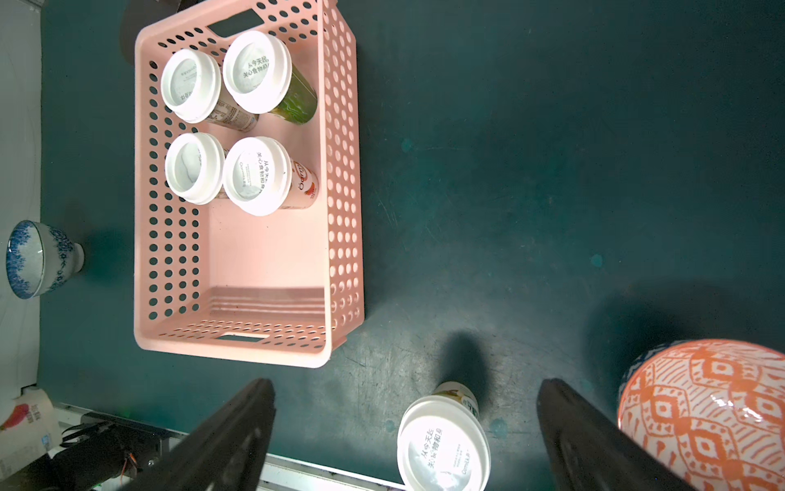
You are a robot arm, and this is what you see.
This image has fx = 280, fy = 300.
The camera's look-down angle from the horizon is 70 degrees.
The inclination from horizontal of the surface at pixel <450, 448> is 5 degrees.
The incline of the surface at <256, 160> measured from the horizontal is 11 degrees.
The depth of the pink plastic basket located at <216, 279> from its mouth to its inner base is 3.4 inches.
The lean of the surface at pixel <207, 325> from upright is 7 degrees.
